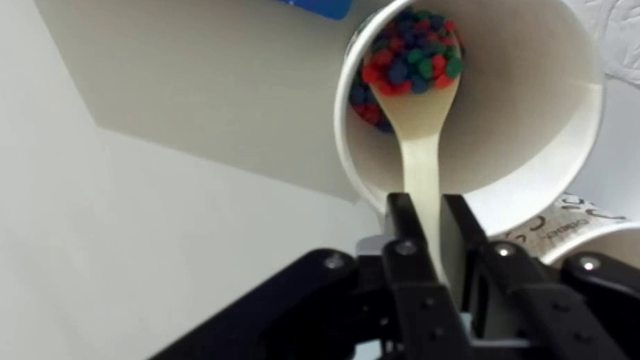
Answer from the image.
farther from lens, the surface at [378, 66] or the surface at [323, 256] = surface at [378, 66]
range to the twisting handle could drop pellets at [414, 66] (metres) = 0.19
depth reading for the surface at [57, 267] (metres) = 0.29
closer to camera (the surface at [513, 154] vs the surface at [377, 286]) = surface at [377, 286]
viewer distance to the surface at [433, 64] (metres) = 0.19
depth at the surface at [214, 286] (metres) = 0.30
